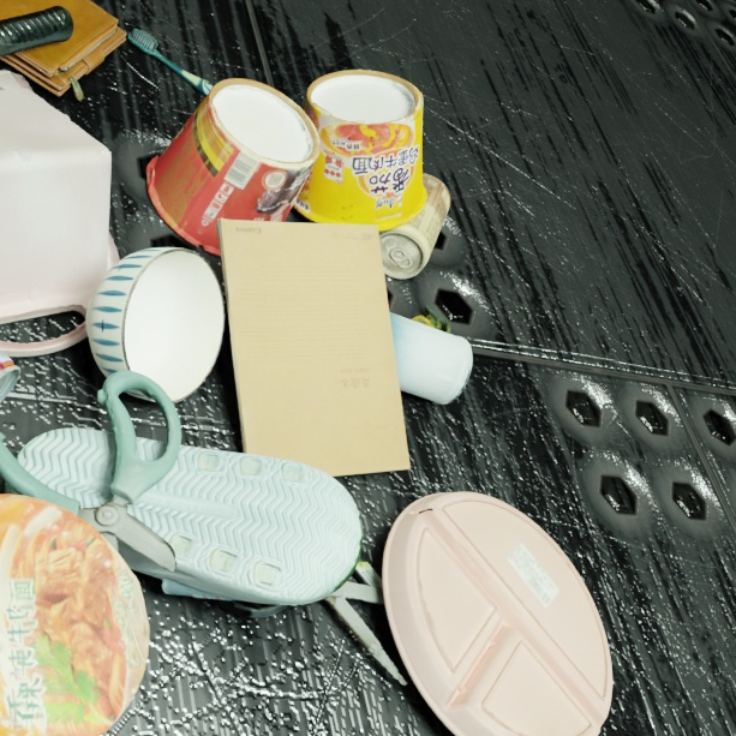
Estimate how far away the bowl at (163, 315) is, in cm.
83.0
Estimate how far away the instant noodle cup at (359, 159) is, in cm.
105.1
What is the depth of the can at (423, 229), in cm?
110.4
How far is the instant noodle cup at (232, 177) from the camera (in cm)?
98.5
